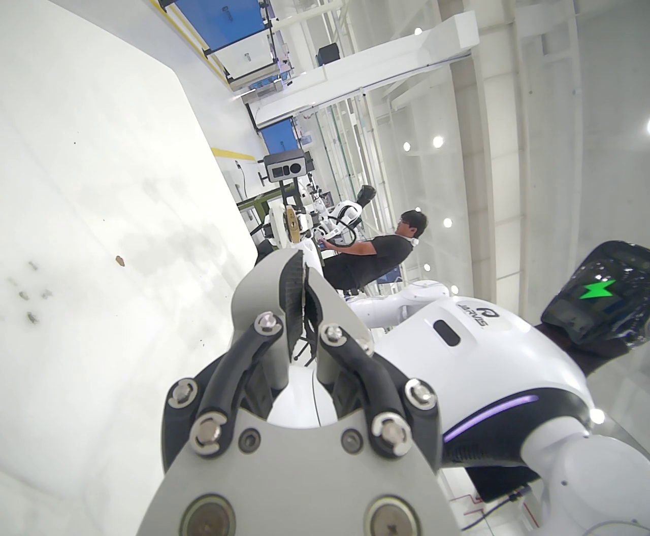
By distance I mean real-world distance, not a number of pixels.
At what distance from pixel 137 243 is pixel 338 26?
622.5 centimetres

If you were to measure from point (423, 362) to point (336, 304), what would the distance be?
382mm

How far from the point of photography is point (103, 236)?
0.909 feet

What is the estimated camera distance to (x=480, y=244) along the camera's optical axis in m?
3.921

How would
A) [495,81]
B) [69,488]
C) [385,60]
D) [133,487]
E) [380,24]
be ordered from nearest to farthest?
[69,488] → [133,487] → [495,81] → [385,60] → [380,24]

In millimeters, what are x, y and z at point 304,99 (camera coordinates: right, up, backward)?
(-44, 2957, -4078)

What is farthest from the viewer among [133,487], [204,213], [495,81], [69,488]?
[495,81]

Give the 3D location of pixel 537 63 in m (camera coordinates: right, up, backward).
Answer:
(2.423, 2.191, -2.248)

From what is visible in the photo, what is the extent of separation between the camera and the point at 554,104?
227.5 cm

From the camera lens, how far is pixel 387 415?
62 mm

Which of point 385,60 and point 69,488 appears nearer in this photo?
point 69,488

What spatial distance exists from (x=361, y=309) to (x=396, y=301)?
103 mm

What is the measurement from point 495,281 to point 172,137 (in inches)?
183.86

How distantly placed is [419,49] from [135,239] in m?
4.607

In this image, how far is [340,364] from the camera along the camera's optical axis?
78mm

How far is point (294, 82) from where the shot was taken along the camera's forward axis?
4075 millimetres

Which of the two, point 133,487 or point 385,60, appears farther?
point 385,60

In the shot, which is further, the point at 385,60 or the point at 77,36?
the point at 385,60

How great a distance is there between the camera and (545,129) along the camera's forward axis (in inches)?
97.69

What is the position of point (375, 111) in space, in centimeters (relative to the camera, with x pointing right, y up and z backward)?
(141.7, 334.4, -497.6)

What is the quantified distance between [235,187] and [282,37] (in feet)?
11.869

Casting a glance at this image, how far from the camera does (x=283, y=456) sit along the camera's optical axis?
5.6cm

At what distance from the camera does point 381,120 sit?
4.983 metres
